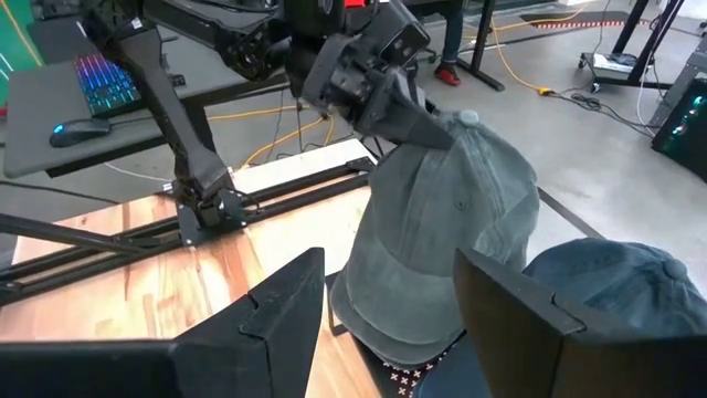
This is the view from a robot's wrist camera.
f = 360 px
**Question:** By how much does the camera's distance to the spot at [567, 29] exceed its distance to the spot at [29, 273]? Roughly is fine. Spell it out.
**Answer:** Three hundred twenty-four centimetres.

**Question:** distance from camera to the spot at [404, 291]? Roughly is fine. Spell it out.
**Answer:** Thirty-seven centimetres.

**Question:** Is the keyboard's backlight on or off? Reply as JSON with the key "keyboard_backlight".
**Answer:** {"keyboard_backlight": "on"}

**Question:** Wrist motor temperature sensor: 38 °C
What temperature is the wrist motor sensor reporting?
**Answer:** The wrist motor sensor is reporting 38 °C.

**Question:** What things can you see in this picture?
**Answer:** I can see baseball caps, a robot arm, gripper jaws, a wooden tabletop, a keyboard, a mouse, desks and cables on the floor.

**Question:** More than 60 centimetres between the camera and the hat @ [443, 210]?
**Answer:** Nope.

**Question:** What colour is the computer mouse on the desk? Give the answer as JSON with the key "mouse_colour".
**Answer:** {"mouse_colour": "black"}

